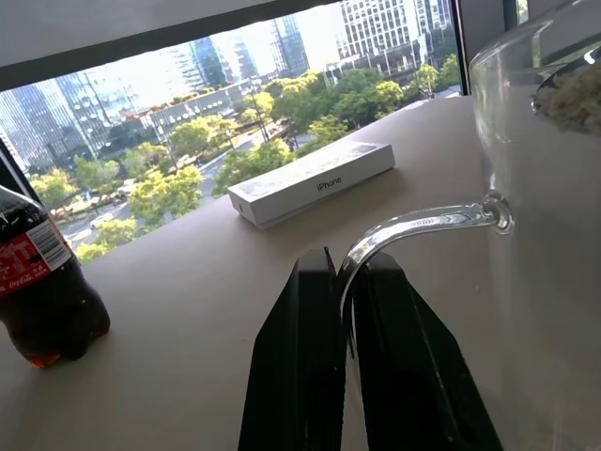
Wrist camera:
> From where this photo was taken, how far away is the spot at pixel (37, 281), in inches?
9.1 inches
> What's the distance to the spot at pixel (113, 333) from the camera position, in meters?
0.277 meters
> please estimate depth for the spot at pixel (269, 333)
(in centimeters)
7.0 centimeters
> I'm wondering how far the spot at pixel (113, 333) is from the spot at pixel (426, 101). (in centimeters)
64.3 centimeters
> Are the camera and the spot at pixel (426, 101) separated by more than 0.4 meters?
Yes
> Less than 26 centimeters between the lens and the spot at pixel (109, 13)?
No
